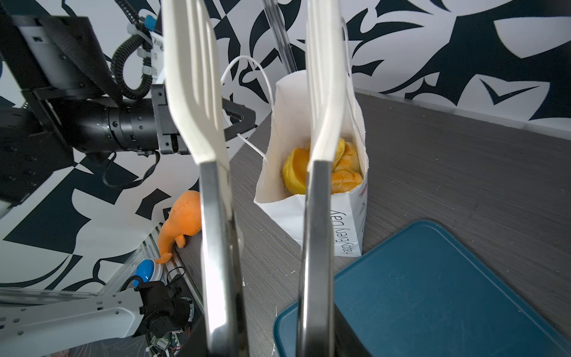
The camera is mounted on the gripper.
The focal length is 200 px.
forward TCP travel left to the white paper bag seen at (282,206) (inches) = 5.7
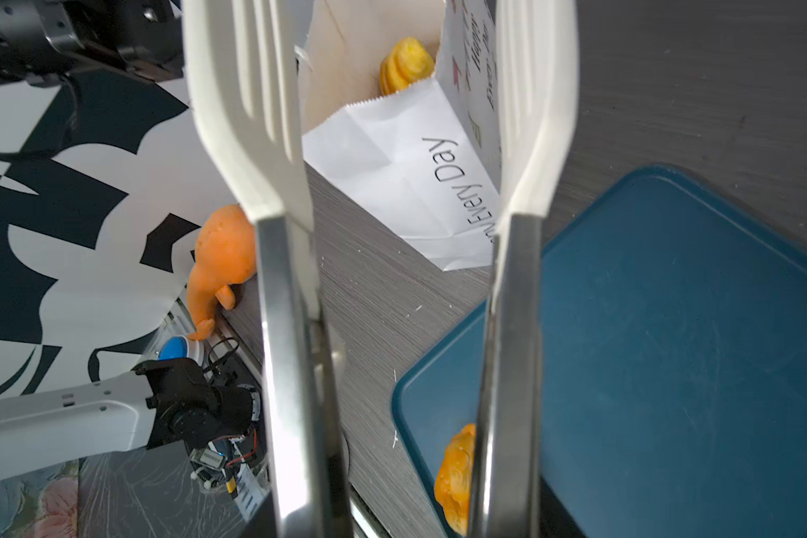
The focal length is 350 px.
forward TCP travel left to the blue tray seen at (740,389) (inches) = 5.3
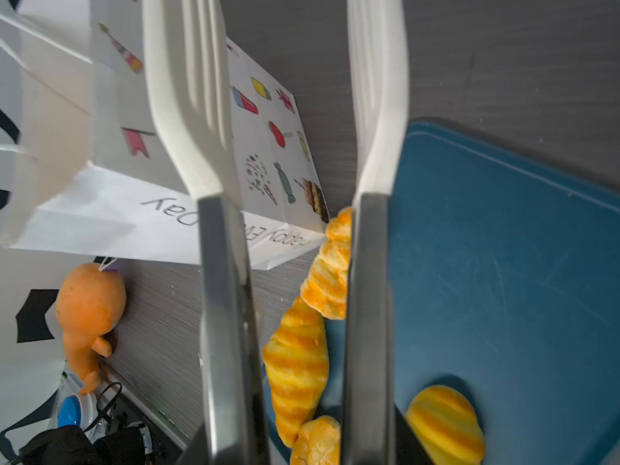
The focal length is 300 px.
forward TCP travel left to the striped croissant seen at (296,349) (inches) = 6.5
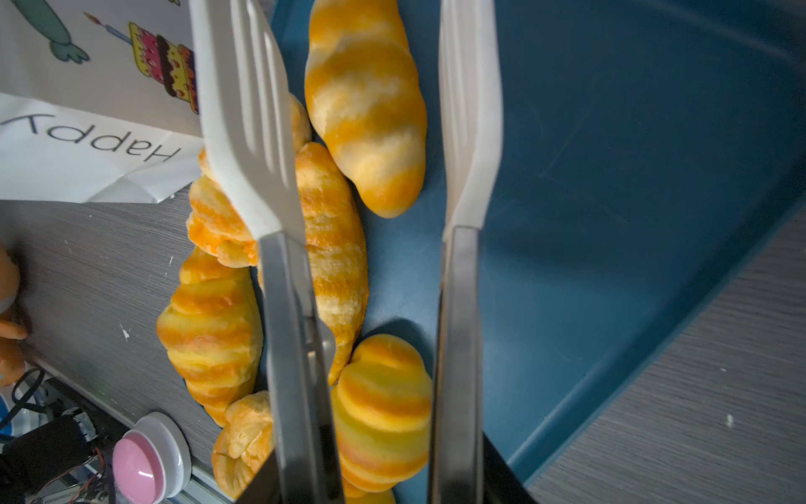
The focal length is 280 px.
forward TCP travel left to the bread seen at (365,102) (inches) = 3.5
